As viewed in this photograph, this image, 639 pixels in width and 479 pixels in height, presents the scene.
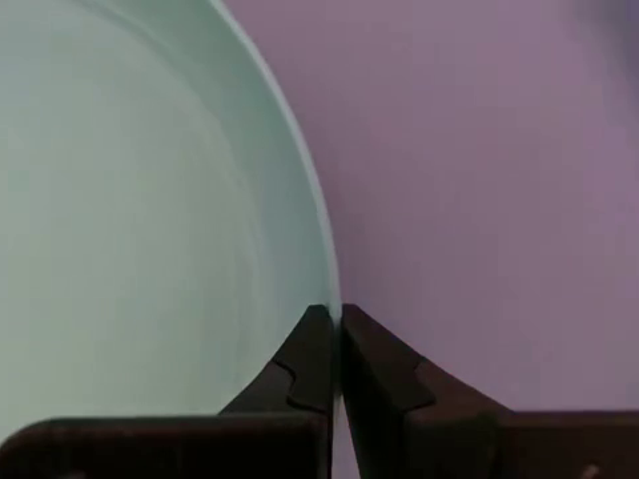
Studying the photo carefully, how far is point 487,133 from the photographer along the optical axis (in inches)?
6.08

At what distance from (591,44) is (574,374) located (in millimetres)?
114

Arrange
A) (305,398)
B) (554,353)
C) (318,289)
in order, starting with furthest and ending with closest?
(554,353) > (318,289) > (305,398)

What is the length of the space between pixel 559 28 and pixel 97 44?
15.8 centimetres

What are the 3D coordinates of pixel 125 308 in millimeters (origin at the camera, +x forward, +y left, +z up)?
(136, 63, -22)

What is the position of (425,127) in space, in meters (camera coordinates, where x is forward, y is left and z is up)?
(0.154, -0.037, 0.039)

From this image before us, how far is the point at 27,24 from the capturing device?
5.13 inches

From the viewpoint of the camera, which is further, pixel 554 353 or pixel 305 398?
pixel 554 353

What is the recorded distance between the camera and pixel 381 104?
0.155 metres

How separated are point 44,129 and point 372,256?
116mm

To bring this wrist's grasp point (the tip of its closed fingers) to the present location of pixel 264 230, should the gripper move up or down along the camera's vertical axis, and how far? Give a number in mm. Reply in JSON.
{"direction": "up", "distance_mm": 23}

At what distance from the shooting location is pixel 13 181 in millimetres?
135

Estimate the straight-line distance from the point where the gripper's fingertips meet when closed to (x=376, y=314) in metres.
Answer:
0.042

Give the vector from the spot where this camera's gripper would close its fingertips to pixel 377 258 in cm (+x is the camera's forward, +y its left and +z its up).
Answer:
(4.0, -1.7, 1.3)

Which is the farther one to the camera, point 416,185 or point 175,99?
point 416,185

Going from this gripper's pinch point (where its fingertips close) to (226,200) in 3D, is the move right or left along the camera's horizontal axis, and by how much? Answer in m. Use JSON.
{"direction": "left", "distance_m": 0.031}

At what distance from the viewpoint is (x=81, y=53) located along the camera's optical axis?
5.18 inches

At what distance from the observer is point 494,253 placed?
150 mm

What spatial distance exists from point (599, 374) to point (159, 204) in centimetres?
15.4

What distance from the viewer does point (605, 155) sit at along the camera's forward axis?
0.506 ft

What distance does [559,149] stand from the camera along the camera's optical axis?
0.154 m

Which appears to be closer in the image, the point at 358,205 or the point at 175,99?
the point at 175,99

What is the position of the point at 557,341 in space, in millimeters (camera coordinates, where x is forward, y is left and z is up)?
(147, -78, -34)

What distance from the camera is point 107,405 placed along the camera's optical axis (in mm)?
135

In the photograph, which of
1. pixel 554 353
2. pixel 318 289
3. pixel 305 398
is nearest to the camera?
pixel 305 398

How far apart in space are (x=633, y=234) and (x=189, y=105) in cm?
15.2

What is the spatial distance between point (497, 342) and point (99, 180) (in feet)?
0.465
